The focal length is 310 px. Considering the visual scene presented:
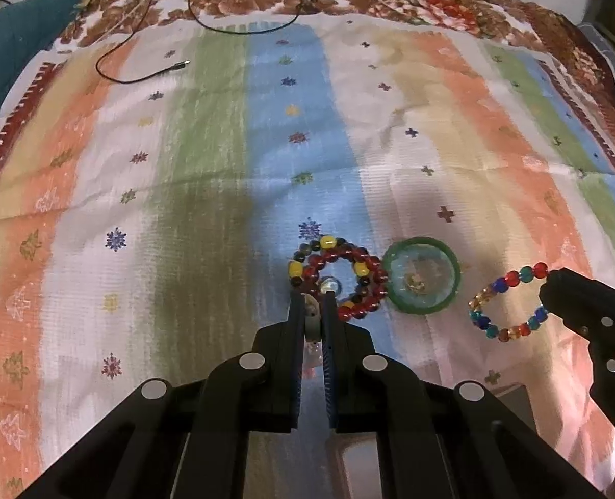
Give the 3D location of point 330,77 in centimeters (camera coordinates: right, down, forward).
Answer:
(3.3, -24.7, 40.1)

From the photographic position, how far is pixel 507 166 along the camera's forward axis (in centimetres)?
34.5

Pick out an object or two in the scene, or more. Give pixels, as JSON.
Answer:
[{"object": "pale pink bead bracelet", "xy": [310, 314]}, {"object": "dark red bead bracelet", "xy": [358, 270]}, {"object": "green bangle", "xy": [421, 242]}, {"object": "black cable", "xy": [174, 67]}]

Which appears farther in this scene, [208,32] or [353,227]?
[208,32]

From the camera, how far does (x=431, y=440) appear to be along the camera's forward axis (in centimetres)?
4.9

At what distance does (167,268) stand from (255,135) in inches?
7.12

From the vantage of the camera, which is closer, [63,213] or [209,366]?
[209,366]

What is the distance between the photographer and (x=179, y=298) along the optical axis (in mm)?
249

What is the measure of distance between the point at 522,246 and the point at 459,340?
0.472ft

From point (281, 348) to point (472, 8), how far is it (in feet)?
3.038

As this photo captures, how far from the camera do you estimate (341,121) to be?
0.358 metres

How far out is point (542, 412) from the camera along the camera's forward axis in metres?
0.211

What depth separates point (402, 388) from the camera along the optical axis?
66 mm

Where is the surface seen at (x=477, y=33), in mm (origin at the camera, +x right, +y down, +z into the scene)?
(417, -519, 546)

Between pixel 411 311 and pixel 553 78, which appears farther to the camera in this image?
pixel 553 78

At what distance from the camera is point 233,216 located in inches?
11.45

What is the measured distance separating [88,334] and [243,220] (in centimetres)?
18.3

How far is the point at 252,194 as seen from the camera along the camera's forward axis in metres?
0.303
